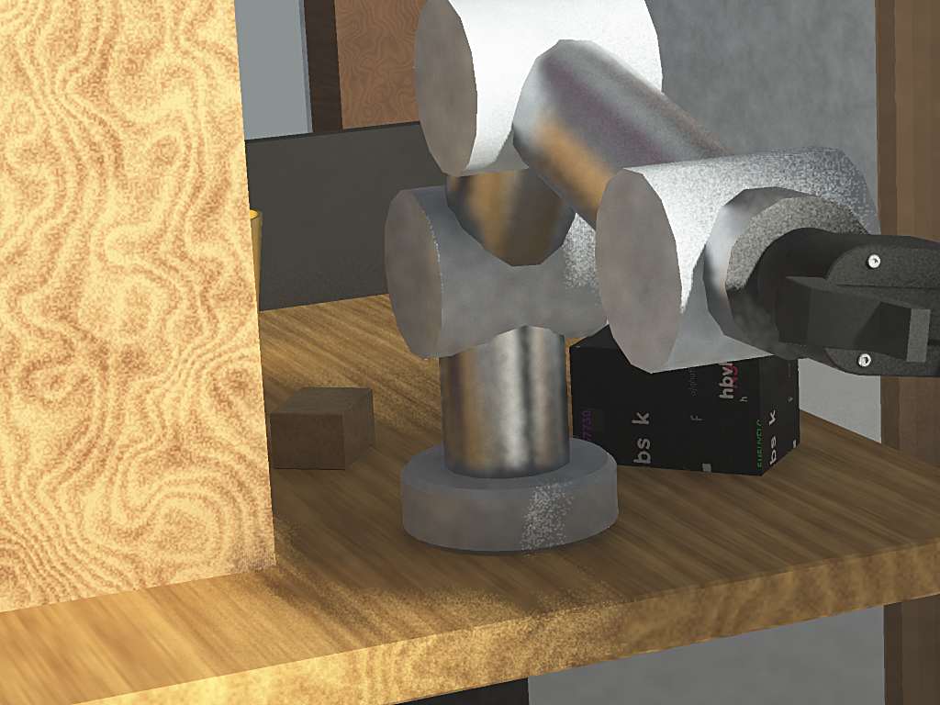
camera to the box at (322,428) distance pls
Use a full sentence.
From the viewpoint of this photo, the box at (322,428) is 1.40 metres away.

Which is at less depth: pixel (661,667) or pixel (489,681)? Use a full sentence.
Comparing pixel (661,667) with pixel (489,681), the nearer to the camera is pixel (489,681).

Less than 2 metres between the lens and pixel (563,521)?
yes

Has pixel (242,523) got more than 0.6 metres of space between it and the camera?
yes

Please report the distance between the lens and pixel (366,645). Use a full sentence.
From the lens, pixel (366,645) is about 1.12 metres away.

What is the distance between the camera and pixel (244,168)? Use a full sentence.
The range from the camera to pixel (244,168) is 1.19 metres.

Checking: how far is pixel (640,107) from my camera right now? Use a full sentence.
Relative to the camera, pixel (640,107) sits at a depth of 1.08 metres.

